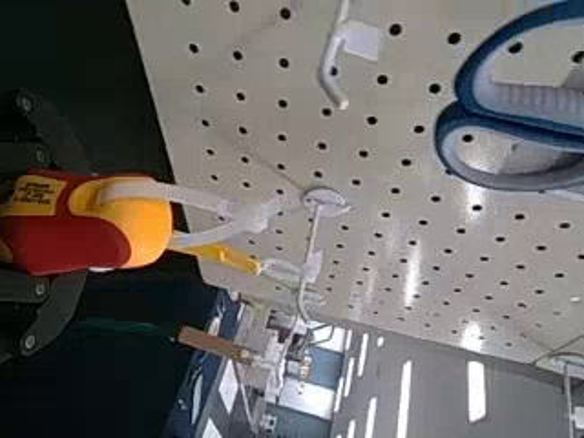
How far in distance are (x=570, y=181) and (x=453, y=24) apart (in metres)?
0.097

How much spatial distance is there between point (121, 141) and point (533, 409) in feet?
9.808

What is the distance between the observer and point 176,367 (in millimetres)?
1431

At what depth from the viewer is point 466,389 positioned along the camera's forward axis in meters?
2.782

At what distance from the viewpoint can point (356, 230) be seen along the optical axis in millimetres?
341

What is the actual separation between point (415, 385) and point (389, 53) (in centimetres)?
321.8

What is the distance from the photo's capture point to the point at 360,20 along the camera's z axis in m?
0.204

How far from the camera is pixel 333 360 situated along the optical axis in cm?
350.6

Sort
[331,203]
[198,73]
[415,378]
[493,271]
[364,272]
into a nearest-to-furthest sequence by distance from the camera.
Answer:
1. [198,73]
2. [331,203]
3. [493,271]
4. [364,272]
5. [415,378]

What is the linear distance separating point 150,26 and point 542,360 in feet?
1.623

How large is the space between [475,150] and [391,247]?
12.1 centimetres

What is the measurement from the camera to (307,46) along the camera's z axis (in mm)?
222

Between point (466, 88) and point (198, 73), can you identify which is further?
point (198, 73)

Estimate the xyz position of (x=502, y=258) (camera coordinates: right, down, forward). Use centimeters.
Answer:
(16.6, 3.1, 32.1)

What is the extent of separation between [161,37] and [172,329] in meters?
0.308

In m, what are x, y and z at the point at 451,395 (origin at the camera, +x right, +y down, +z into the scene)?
(1.118, 1.242, 2.816)

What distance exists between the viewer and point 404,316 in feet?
1.439

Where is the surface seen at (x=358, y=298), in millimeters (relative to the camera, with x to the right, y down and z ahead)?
(71, 86, 432)

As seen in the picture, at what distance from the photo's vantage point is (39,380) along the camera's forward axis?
4.385 ft

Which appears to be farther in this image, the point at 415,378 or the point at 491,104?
the point at 415,378

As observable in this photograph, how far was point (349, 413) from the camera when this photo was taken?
317.1 cm

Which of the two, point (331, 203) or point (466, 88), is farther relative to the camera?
point (331, 203)

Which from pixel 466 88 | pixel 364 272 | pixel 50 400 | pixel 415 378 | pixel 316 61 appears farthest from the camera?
pixel 415 378
